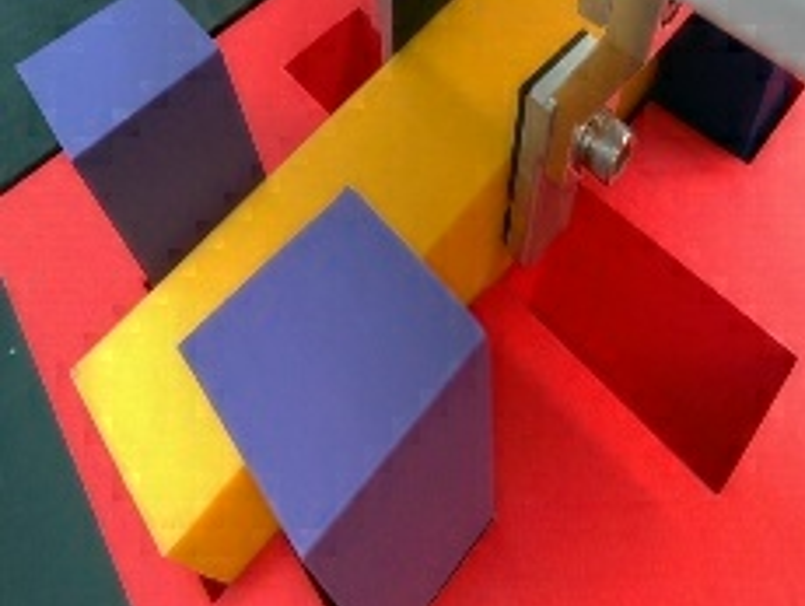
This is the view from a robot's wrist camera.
The maximum extent of the posts is roughly six centimetres.
